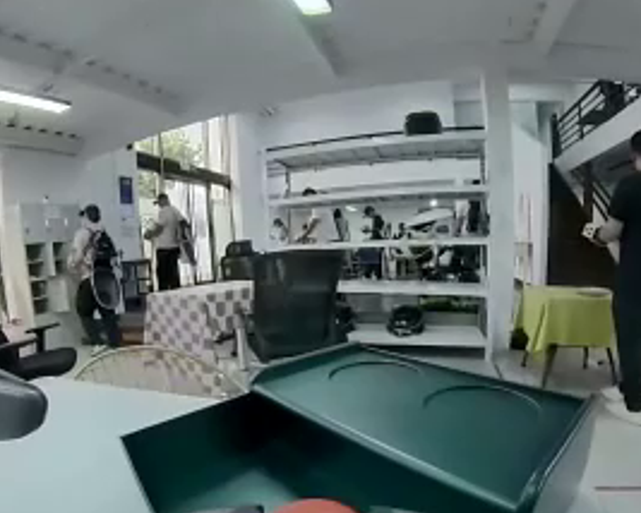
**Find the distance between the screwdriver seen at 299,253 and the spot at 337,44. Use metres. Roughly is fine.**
I don't see a screwdriver.

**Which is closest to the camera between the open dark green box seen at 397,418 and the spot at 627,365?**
The open dark green box seen at 397,418

